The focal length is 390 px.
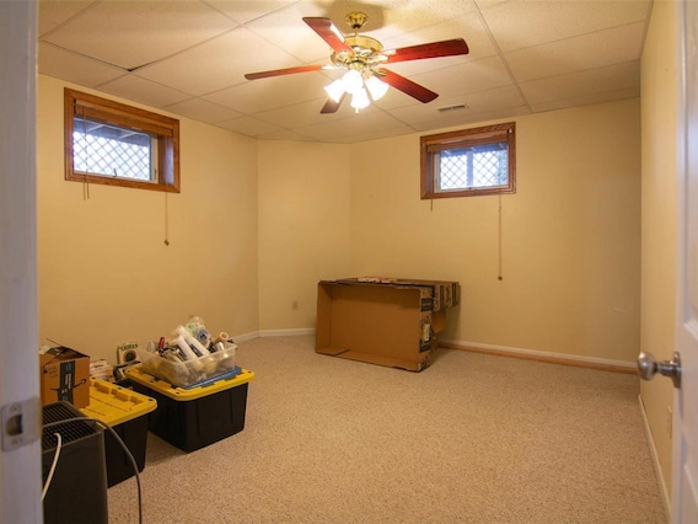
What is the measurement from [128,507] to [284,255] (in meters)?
3.38

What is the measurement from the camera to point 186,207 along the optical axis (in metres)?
3.90

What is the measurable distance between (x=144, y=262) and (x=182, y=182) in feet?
2.91

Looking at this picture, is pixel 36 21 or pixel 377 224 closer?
pixel 36 21

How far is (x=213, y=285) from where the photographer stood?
4187 millimetres

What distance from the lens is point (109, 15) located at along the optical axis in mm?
2159

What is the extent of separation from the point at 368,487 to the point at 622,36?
301cm

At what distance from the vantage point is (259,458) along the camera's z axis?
81.1 inches

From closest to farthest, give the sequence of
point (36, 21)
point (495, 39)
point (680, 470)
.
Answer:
point (36, 21)
point (680, 470)
point (495, 39)

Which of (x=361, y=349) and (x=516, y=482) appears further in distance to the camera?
(x=361, y=349)

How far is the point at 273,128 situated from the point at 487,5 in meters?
2.70

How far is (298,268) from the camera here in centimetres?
487

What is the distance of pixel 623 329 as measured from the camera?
3489 millimetres

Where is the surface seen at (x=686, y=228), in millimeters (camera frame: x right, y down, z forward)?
(642, -65, 745)

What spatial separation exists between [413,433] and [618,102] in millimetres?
3380

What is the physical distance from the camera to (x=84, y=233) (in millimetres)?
3124

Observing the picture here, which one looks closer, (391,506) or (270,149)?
(391,506)

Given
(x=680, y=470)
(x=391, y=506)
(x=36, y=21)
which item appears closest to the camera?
(x=36, y=21)

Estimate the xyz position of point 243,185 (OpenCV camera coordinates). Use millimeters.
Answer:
(-1244, -908, 4534)

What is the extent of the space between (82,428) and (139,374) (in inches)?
44.7

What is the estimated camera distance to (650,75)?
2210 mm

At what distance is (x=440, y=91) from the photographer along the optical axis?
3318 mm

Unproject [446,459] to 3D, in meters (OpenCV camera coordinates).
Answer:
(0.52, 1.05, 2.06)
